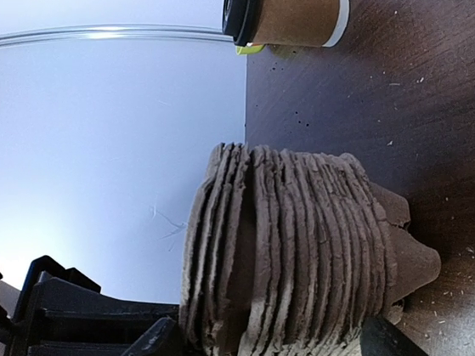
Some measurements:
How far away from the fingertips is the cup in cm?
approx. 21.8 cm
